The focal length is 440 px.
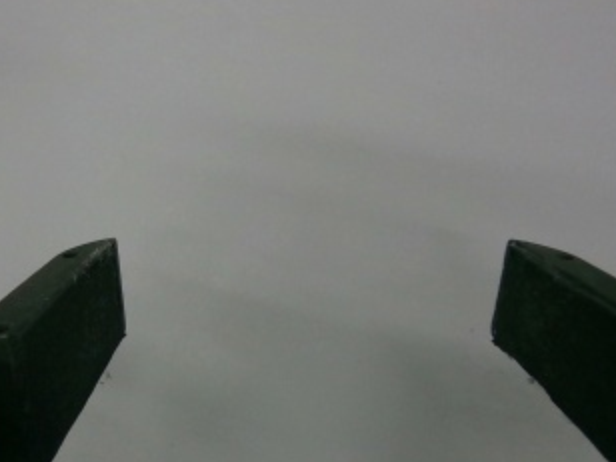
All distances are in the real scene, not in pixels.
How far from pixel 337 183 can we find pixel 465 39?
0.101m

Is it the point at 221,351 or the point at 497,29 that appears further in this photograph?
the point at 497,29

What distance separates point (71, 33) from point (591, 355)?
0.221 m

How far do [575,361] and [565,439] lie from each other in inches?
2.03

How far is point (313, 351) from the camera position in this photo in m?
0.120

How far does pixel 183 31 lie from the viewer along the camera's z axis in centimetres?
19.1

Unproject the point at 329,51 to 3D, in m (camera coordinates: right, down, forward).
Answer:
(0.009, -0.077, 0.188)

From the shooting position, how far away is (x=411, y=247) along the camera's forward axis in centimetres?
13.9

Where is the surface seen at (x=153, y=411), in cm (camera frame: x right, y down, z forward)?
(-4.0, 4.7, 10.9)

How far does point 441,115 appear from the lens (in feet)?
0.560

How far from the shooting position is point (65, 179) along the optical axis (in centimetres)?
14.6

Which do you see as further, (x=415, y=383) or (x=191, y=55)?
(x=191, y=55)

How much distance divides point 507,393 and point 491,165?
0.078 meters

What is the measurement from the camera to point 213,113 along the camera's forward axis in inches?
6.51

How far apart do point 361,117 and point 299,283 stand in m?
0.073

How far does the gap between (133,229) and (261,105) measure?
0.070 meters

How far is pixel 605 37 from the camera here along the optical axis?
0.661 ft

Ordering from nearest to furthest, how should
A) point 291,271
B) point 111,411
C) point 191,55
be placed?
point 111,411
point 291,271
point 191,55

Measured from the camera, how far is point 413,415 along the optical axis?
114 mm

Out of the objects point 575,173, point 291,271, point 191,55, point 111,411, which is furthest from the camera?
point 191,55

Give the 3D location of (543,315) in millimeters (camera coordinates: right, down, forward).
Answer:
(42, 15, 83)

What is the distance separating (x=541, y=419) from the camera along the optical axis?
0.379ft

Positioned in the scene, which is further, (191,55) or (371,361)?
(191,55)
